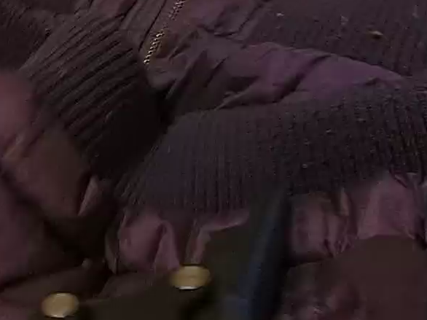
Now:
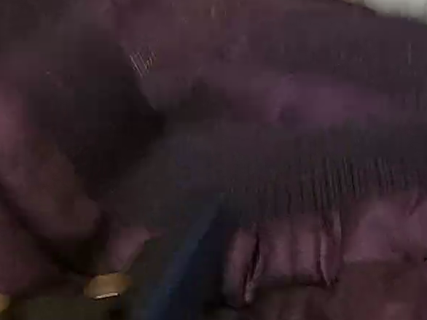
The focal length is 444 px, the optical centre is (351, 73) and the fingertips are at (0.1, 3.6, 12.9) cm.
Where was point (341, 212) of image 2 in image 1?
[349, 188]
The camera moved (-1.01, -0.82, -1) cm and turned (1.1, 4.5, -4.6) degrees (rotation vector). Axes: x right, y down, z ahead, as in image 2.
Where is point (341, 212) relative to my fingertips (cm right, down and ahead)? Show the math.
In image 1: (349, 188)
Lens distortion: small
Corrected for the turn = (349, 188) rotated by (-1.1, -4.5, 4.6) degrees = (304, 196)
Parallax in x = 304 - 341 = -37 px
Pixels from centre = 304 - 351 = -47 px
Depth = (focal length * move right - pixels from centre * move ahead) / parallax = (444 * (-1.01) - (-47) * (-1)) / (-37) = (-448.44 - 47) / (-37) = -495.44 / (-37) = 13.4 cm
Right of the camera ≈ -0.3 cm
Down from the camera ≈ 4.4 cm
Offset = (right, down, depth) - fingertips = (-0.3, 4.4, 13.4) - (0.1, 3.6, 12.9) = (-0.4, 0.8, 0.5) cm
Between the fingers? yes
